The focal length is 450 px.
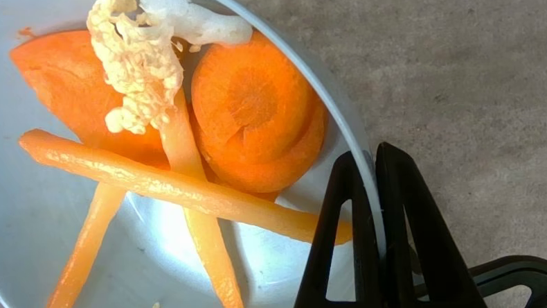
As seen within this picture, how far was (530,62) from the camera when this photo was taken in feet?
1.96

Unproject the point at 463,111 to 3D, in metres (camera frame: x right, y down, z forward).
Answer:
(0.283, -0.064, 0.635)

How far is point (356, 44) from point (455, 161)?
23.2 centimetres

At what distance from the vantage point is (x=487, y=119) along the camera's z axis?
630 millimetres

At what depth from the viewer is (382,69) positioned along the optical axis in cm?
64.9

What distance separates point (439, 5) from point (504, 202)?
0.32m

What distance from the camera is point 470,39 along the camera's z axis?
60.9 cm

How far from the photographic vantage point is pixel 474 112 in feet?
2.07

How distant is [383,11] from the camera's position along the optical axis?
629 millimetres

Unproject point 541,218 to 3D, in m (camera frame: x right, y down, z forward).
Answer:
(0.420, 0.101, 0.645)

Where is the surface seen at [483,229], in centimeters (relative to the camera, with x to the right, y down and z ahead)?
(33.7, 12.0, 67.2)

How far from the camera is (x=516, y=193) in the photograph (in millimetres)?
645

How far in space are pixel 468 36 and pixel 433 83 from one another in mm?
81

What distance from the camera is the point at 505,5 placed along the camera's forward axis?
1.925 feet

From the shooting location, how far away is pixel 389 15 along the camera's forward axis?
0.63m
